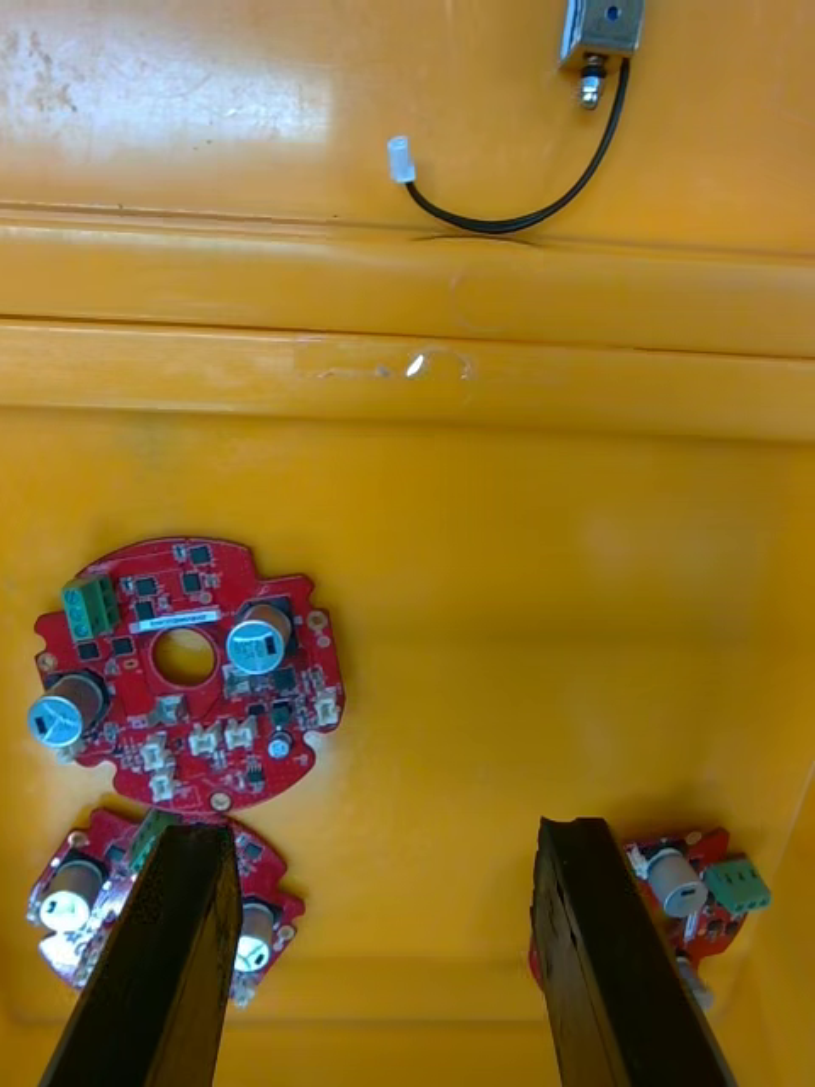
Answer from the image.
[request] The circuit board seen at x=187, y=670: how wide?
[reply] 9.4 cm
